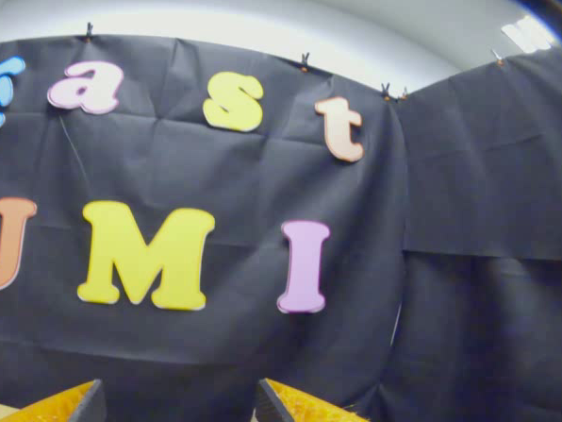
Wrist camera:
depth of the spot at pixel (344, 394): 0.88 m
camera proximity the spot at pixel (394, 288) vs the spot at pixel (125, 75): The spot at pixel (125, 75)
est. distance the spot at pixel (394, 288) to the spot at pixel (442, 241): 0.26 m
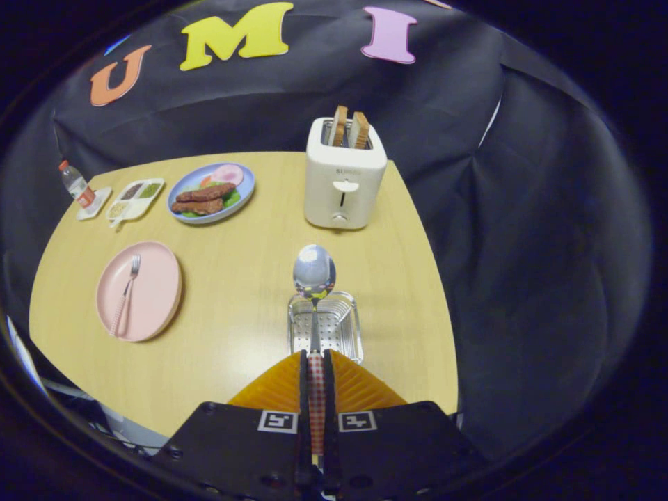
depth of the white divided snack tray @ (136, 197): 0.40 m
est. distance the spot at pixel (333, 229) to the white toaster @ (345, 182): 0.14 m
